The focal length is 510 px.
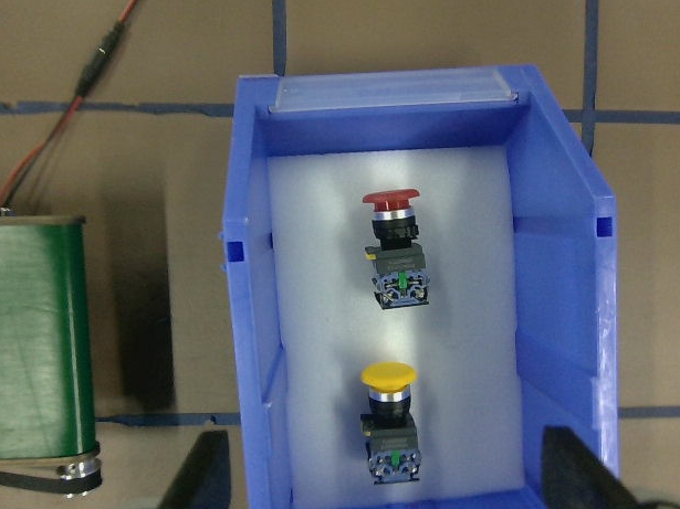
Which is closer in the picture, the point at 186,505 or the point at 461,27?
the point at 186,505

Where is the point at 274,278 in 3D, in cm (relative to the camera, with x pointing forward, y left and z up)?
(37.8, 4.8, -1.8)

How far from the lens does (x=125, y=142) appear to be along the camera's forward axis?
40.7 cm

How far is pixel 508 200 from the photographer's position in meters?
0.391

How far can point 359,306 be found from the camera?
1.279 feet

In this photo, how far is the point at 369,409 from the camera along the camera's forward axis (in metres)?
0.394

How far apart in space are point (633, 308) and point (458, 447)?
18.8 centimetres

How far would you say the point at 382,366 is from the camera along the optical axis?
387mm

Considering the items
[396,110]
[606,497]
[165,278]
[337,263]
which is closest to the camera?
[606,497]

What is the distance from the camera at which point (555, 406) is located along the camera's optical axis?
1.149 ft

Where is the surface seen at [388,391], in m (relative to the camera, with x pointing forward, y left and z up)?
(0.366, -0.035, -0.098)

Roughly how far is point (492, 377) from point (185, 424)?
248 millimetres

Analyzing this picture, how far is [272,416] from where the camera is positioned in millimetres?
316

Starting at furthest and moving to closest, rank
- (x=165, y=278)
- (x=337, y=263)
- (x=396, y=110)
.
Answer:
(x=165, y=278) > (x=337, y=263) > (x=396, y=110)

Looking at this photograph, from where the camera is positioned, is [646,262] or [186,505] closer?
[186,505]

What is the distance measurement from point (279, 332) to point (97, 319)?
0.498ft

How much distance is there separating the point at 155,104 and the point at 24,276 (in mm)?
161

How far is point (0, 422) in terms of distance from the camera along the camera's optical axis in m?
0.341

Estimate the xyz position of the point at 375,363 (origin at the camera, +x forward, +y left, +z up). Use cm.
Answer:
(39.2, -2.7, -8.4)

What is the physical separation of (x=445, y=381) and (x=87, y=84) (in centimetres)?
36.0

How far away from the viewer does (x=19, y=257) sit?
335 millimetres

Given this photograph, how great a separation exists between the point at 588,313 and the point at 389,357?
148 millimetres

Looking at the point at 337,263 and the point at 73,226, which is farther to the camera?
the point at 337,263
